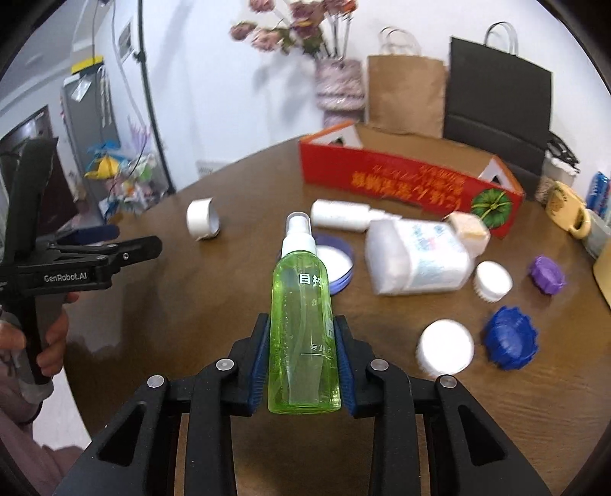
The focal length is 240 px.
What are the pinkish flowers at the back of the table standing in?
A vase
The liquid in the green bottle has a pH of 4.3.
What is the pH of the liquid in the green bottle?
The liquid in the green bottle has a pH of 4.3.
how far between the red cardboard box at (x=405, y=179) and the green spray bottle at (x=300, y=305)
I need it in centimeters. Leave out the unit.
24.5
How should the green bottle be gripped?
Hold it gently around the sides of its body and avoid crushing the plastic or pressing on the top.
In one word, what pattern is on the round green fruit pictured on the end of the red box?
Stripes
If you measured from the camera, would the red cardboard box at (x=405, y=179) or the green spray bottle at (x=300, y=305) be closer?
green spray bottle
